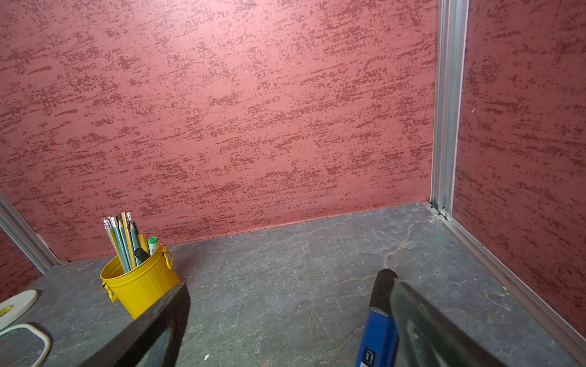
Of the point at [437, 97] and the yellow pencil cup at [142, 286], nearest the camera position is the yellow pencil cup at [142, 286].
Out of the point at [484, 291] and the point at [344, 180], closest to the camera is the point at [484, 291].
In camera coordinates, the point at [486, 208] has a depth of 39.5 centimetres.
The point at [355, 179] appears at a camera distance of 51.5 centimetres.
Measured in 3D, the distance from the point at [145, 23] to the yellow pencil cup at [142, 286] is 46.6 centimetres.
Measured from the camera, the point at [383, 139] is 47.6 centimetres away.
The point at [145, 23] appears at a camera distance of 40.6 centimetres.
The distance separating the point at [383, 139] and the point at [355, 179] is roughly 10.9 centimetres.
